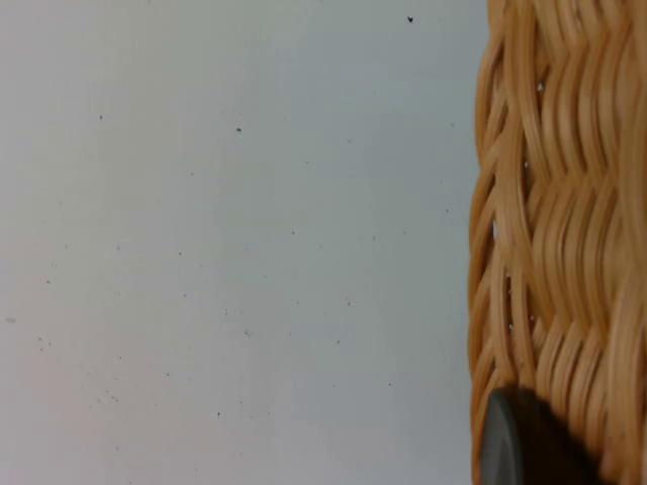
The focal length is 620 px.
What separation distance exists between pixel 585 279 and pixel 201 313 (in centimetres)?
17.6

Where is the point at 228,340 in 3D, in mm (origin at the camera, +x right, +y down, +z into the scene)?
(-40, 35, 251)

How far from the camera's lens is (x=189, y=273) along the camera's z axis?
24.3cm

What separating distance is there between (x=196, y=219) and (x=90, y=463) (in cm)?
10.0

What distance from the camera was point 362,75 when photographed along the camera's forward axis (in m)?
0.262

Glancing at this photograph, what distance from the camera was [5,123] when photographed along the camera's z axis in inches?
8.48

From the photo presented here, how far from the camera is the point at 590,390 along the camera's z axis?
0.314ft

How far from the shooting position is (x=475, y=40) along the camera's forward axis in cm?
27.8

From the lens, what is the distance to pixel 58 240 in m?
0.225

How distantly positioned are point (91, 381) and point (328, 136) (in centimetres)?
13.3

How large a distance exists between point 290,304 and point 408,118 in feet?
0.314

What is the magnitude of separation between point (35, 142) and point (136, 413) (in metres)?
0.106

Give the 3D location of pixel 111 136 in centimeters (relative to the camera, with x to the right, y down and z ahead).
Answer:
(-7.9, -4.3, 22.9)

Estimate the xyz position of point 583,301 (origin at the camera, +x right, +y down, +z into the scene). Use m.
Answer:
(0.039, 0.007, 0.096)

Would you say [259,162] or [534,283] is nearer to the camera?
[534,283]

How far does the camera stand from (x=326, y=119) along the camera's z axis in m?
0.258

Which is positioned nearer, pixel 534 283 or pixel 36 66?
pixel 534 283

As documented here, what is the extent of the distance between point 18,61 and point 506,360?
0.631 feet

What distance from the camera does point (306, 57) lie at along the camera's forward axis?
25.3cm

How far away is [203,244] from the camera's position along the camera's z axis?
0.800 feet

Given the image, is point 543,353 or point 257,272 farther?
point 257,272
